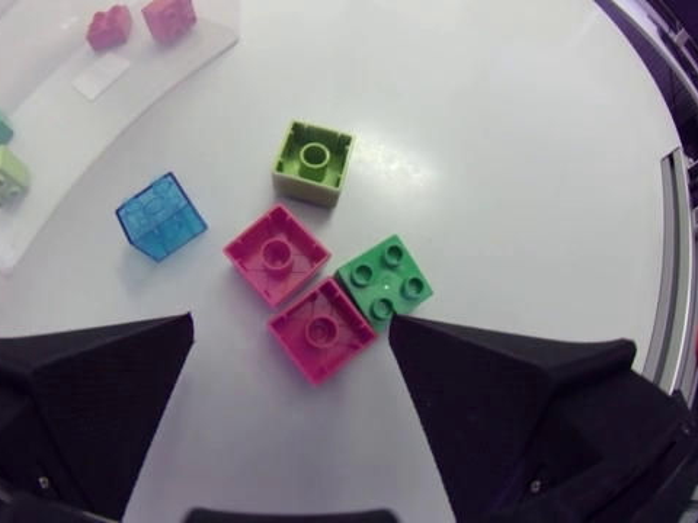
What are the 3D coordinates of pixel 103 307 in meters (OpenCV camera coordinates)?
(-0.120, 0.026, 0.130)

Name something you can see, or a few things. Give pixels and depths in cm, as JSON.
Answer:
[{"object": "pink brick", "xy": [323, 330], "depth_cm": 13.0}, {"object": "blue brick", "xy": [160, 215], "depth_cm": 11.8}, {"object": "olive brick", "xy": [314, 160], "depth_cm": 15.1}, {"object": "green brick", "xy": [387, 279], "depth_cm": 13.9}]

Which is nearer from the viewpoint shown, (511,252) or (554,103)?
(511,252)

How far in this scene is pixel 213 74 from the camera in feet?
0.562

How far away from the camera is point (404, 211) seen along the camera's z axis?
16.9cm

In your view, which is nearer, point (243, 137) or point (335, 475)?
point (335, 475)

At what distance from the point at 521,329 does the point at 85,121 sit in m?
0.297

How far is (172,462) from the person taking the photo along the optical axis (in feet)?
0.394

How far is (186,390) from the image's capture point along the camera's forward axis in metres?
0.130

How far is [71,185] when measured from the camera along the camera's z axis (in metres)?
0.139

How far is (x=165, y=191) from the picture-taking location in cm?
12.0

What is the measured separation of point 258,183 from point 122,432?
0.430 feet

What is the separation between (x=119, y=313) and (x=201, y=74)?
154 millimetres

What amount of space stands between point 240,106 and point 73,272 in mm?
135

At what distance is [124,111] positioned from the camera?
155 mm

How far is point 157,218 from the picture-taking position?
0.117 metres

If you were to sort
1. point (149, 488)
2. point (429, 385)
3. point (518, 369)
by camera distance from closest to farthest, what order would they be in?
1. point (518, 369)
2. point (429, 385)
3. point (149, 488)

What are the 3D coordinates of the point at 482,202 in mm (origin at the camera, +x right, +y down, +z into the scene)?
(78, -32, 178)
